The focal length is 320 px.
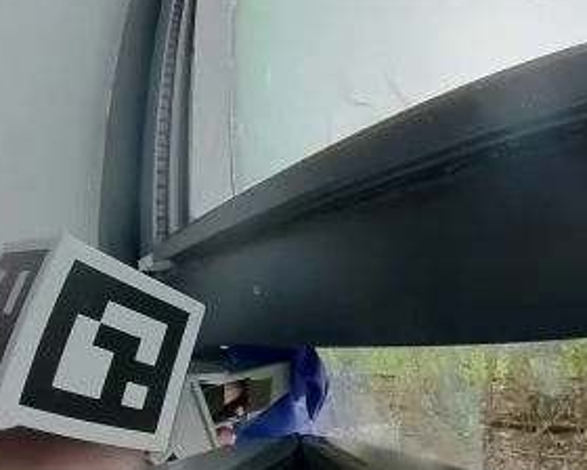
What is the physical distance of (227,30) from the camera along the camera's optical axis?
391 mm

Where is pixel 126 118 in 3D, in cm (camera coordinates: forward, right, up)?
(32.8, -18.4, 13.3)

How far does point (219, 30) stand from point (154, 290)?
15.59 inches

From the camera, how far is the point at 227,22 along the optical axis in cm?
39.5

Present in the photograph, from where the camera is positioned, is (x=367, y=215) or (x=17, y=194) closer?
(x=367, y=215)

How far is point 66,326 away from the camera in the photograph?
0.279ft

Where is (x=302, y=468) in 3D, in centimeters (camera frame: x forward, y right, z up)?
(8.6, 0.3, -7.6)

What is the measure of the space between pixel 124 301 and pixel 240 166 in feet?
0.843

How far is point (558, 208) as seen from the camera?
0.093 m

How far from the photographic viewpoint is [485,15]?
0.170 metres

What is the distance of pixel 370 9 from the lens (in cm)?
23.9

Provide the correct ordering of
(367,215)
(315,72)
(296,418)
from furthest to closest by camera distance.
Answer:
(315,72) → (296,418) → (367,215)

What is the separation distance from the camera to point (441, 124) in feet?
0.389

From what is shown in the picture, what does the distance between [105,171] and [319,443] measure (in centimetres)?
34.9

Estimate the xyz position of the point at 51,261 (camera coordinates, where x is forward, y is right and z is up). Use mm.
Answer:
(87, -77, -6)

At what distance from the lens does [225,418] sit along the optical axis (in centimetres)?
15.7

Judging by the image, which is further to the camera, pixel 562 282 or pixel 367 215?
pixel 367 215

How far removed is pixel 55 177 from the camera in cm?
29.1

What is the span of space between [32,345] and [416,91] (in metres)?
0.242

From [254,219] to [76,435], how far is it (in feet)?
0.444

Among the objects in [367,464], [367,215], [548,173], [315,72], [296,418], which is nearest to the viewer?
[367,464]

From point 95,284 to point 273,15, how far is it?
36.0 cm

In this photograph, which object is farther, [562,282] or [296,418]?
[296,418]
